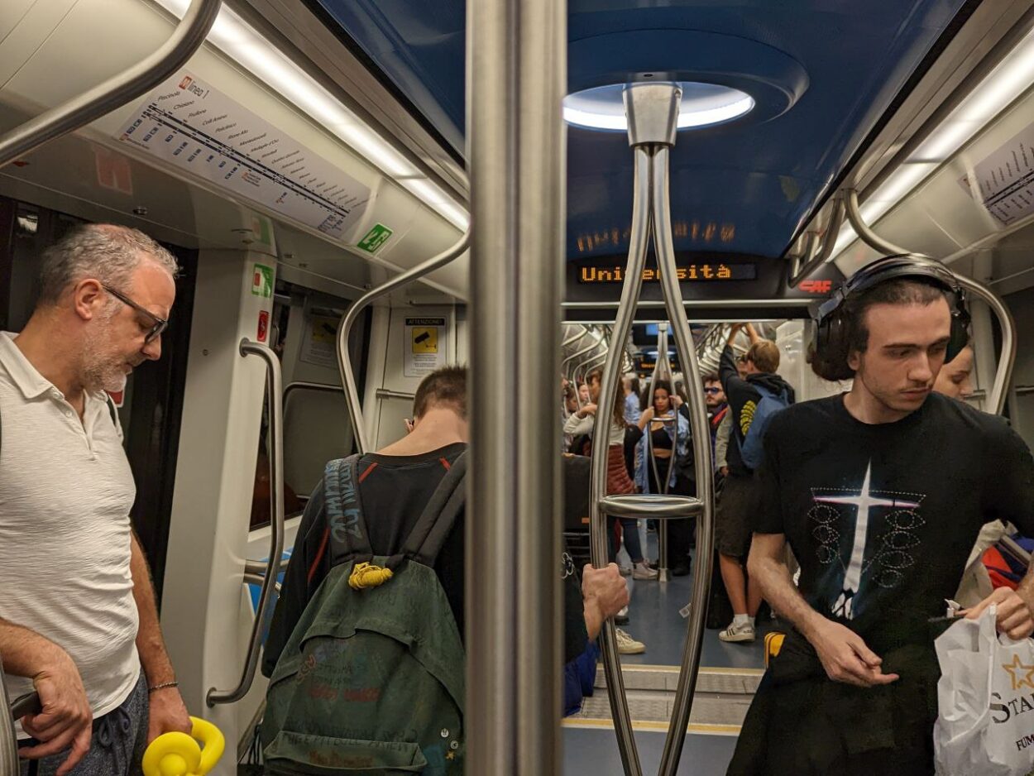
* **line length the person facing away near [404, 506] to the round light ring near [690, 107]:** 91 cm.
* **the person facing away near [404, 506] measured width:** 53 cm.
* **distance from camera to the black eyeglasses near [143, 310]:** 158 cm.
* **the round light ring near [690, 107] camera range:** 195 cm.
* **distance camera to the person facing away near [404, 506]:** 173 cm.
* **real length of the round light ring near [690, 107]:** 35 cm.
